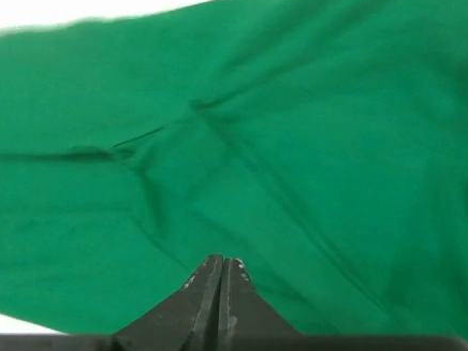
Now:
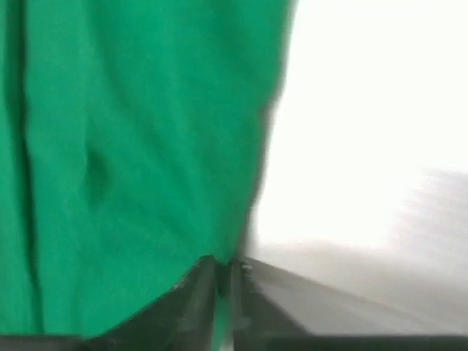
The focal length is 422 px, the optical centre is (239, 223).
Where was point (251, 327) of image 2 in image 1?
on the gripper
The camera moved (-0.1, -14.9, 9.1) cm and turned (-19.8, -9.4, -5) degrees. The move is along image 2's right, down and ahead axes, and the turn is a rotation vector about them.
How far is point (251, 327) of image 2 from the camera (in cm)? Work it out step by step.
In image 1: it moves with the camera, so can't triangulate
Estimated depth ~ 8.4 cm
